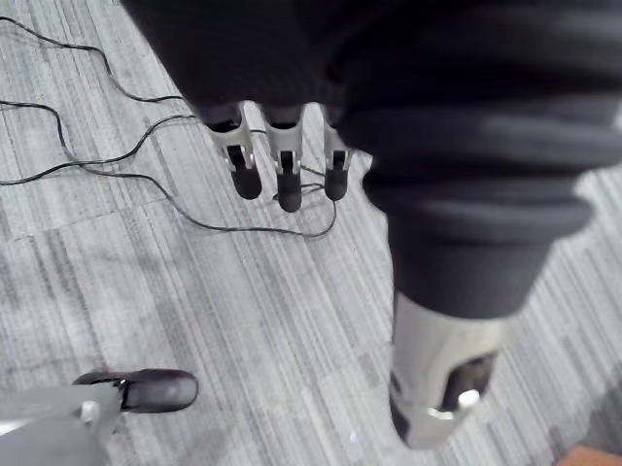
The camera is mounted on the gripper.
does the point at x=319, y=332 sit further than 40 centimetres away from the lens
Yes
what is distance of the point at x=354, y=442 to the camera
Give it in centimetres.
58.4 centimetres
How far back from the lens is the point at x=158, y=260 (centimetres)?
57.4 centimetres
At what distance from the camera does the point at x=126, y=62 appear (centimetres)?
62.4 centimetres
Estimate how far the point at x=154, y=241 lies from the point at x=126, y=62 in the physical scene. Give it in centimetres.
39.3 centimetres
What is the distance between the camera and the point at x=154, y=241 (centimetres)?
58.1 centimetres
